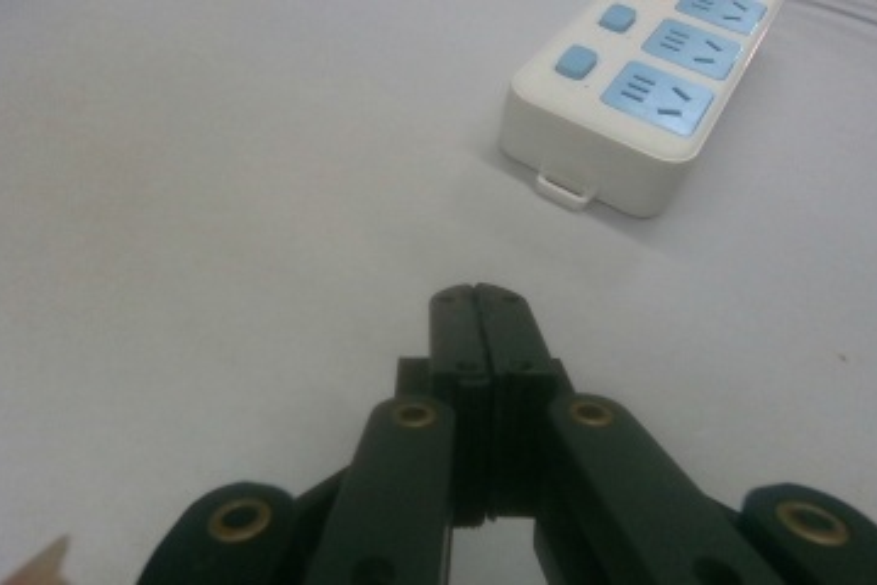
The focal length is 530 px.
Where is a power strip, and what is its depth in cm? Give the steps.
Position in the image: (622, 91)
Endpoints: (557, 39), (712, 126)
Span in pixels = sqrt((712 - 557)^2 + (126 - 39)^2) = 178 px
Physical span: about 6.8 cm
Depth = focal length * physical span / span in pixels = 530 * 6.8 / 178 = 20.2 cm
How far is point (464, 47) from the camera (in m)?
0.254
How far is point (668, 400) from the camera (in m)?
0.155
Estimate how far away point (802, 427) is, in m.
0.153
